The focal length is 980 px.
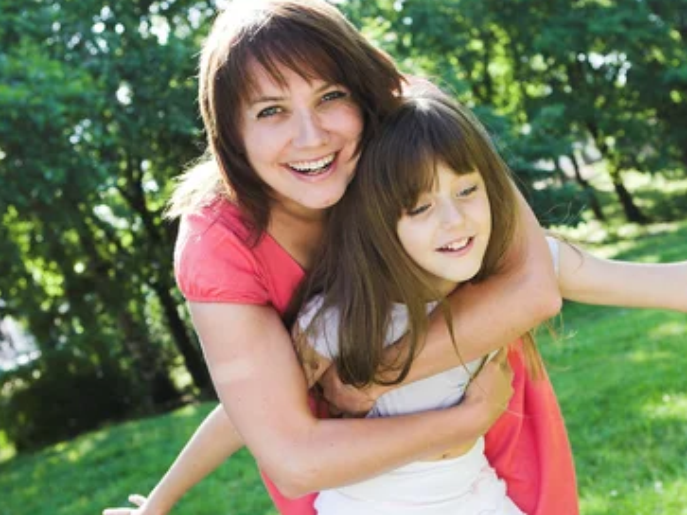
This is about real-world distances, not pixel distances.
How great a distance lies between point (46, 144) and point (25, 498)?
3.93 m

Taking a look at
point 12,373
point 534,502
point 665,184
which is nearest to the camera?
point 534,502

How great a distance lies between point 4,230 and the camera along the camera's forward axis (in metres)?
13.1

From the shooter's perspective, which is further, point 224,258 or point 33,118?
point 33,118

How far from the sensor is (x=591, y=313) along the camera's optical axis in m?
13.2

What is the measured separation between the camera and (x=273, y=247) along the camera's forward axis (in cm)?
241

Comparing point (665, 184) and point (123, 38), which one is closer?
point (123, 38)

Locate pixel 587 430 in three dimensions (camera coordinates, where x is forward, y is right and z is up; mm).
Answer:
(6467, 1645, -1167)

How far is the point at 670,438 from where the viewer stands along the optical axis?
5739mm

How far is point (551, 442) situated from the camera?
2.62m

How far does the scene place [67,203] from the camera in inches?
491

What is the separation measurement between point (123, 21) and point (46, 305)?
5.51 metres

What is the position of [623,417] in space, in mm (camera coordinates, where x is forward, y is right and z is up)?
(6460, 1889, -1078)

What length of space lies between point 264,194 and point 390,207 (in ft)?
1.07

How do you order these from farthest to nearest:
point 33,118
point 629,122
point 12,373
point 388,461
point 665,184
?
point 665,184
point 629,122
point 12,373
point 33,118
point 388,461

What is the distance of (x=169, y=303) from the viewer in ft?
57.7

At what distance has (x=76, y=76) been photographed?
38.5 feet

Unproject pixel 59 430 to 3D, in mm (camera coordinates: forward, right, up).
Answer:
(16596, -4702, -2887)

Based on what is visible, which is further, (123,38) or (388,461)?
(123,38)

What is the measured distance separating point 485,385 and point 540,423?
1.30 ft

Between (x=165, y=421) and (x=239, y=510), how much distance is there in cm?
582

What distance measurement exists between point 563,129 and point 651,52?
2.84 metres

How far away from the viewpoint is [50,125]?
11.4m
